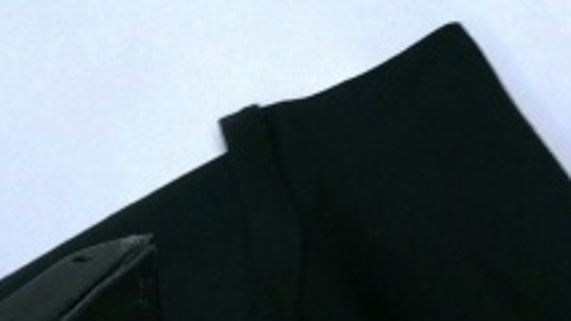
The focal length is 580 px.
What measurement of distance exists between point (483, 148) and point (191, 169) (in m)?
0.112

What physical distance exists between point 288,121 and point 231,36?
0.190ft

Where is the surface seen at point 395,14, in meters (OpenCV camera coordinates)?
(0.049, -0.064, 0.259)

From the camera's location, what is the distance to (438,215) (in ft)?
0.650

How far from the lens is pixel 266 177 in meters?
0.221

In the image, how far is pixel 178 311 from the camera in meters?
0.202

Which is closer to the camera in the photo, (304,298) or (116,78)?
(304,298)

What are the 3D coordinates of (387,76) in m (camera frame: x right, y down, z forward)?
(0.042, -0.035, 0.240)

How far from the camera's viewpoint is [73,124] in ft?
0.846

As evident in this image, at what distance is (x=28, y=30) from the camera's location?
0.964 ft

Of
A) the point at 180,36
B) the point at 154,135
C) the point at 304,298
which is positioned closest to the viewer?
the point at 304,298

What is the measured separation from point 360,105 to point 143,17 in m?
0.114

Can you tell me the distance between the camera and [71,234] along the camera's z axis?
0.229m

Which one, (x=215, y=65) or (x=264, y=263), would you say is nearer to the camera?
(x=264, y=263)

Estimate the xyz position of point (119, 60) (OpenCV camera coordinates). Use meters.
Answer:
(-0.070, -0.043, 0.273)

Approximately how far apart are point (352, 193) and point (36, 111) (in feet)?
0.465

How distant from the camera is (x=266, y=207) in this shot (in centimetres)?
21.5

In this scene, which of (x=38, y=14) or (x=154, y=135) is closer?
(x=154, y=135)

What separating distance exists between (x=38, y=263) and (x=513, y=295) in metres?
0.168

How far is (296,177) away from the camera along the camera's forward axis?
219 millimetres

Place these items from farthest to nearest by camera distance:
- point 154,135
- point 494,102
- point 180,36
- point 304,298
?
1. point 180,36
2. point 154,135
3. point 494,102
4. point 304,298

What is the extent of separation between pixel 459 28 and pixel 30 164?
181mm

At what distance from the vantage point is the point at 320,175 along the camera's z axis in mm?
217
